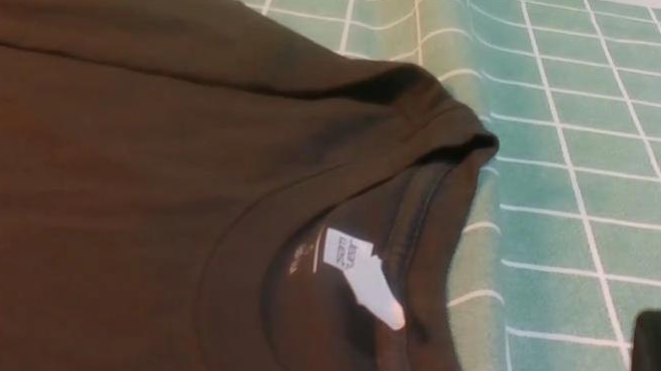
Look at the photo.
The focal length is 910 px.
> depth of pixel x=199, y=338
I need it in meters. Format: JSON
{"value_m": 0.331}
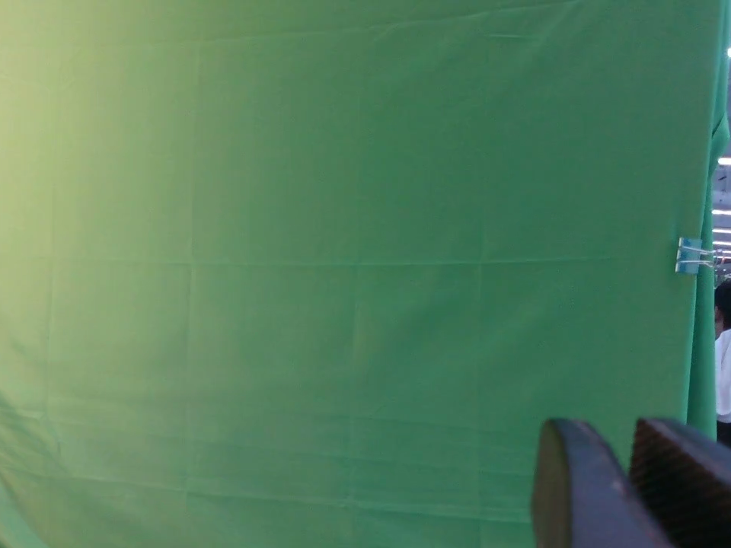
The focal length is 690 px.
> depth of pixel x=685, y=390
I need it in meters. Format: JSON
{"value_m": 0.618}
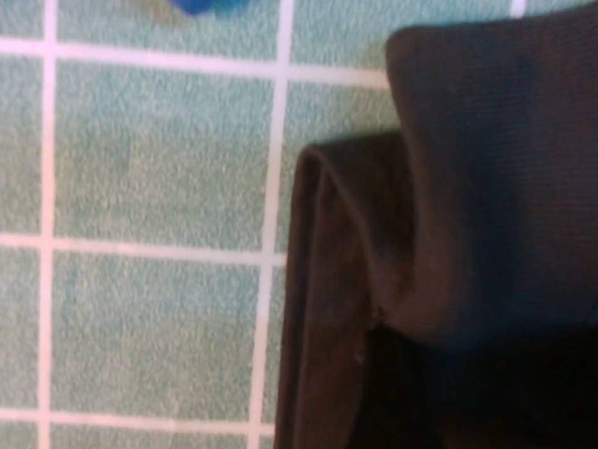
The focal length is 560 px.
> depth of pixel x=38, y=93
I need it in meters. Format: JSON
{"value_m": 0.117}
